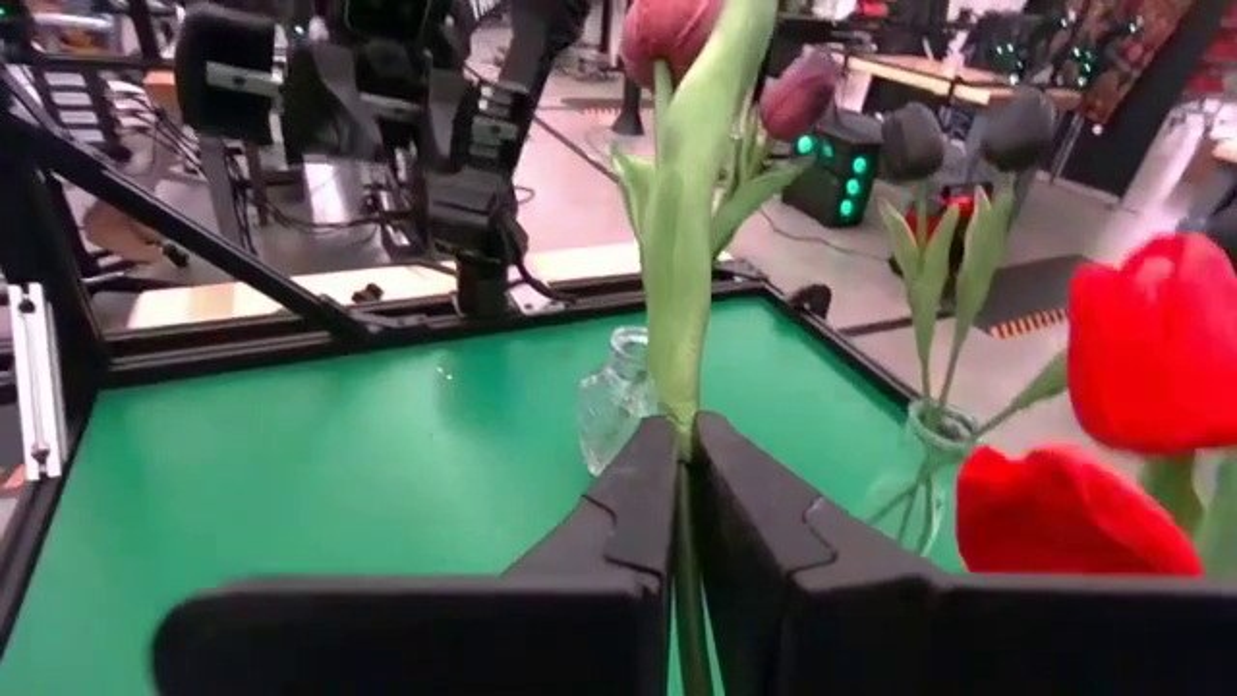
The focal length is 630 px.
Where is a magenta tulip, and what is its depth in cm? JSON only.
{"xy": [797, 99], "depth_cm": 33.6}
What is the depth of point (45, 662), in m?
0.349
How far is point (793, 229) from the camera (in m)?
3.353
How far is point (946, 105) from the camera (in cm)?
316.2
